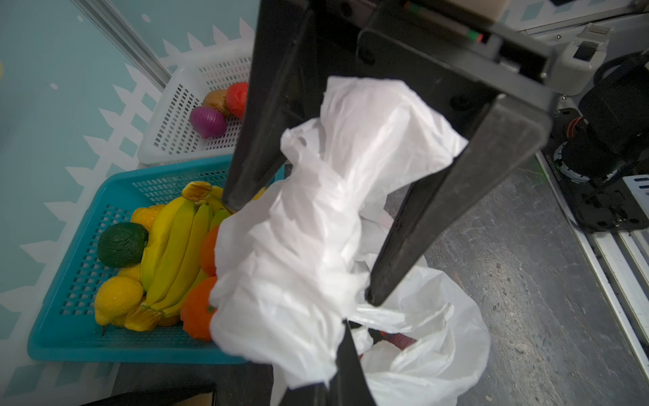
Estimate the camera's range to the point at [532, 278]. Measure in m. Roughly is fine. Tell me briefly.
Approximately 0.30 metres.
What's the camera's distance to the point at [76, 348] (m)? Roughly is fine. Tell me briefly.
0.29 metres, roughly.
Give me the depth of the point at [119, 168]. Measure in m. Roughly is fine. Answer in a sentence.
I'd estimate 0.45 metres.
Pick the farther one: the point at [596, 333] or the point at [271, 281]. Tell me briefly.
The point at [596, 333].
In this picture, how far from the camera is the point at [537, 218] (m)? Roughly is fine. Tell me briefly.
Somewhere near 0.33 metres.
Where along the depth axis is the point at [429, 80], counting from the camera (m)? Roughly is fine. Tell me briefly.
Maybe 0.08 metres.
What's the as-the-crow-flies distance from the point at [271, 281] to the point at [596, 333] (m)? Roughly is fine. Answer in a sentence.
I'd say 0.42 metres.
